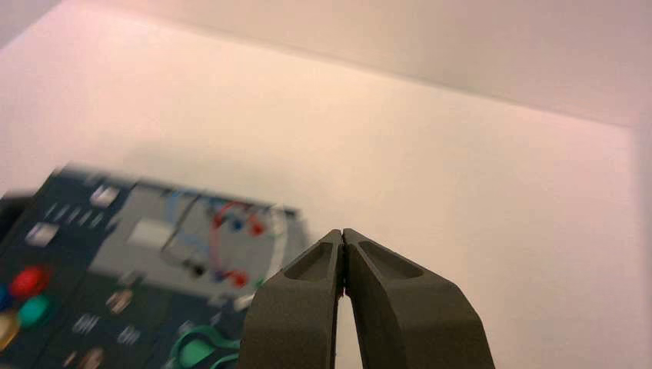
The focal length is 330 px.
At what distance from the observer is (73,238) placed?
1.153 feet

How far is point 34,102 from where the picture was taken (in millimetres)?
561

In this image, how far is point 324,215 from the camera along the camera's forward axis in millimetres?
449

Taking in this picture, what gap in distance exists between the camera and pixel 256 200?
1.516 ft

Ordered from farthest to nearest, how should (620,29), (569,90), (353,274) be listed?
(569,90), (620,29), (353,274)

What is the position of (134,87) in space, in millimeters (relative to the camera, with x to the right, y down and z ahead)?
(-329, -176, 574)

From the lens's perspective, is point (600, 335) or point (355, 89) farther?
point (355, 89)

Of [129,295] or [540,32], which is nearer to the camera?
[129,295]

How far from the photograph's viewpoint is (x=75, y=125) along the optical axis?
0.535 metres

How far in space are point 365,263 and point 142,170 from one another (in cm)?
48.5

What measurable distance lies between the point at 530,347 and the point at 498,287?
0.224 ft

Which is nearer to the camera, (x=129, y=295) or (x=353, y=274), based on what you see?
(x=353, y=274)

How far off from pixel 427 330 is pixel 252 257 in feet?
0.945

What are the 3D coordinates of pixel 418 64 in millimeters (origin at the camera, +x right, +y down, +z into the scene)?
(167, -208, 556)

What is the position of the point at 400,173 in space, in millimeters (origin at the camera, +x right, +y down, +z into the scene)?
(117, -19, 480)

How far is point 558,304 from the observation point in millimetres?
387

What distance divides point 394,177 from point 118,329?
1.231 feet

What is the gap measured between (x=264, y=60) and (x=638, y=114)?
615 mm

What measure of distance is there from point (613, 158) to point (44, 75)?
38.20 inches

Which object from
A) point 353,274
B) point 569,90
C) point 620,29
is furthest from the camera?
point 569,90

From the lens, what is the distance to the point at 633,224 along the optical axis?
1.440 ft

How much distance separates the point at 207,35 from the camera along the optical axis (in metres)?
0.637

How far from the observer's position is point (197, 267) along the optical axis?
335 millimetres
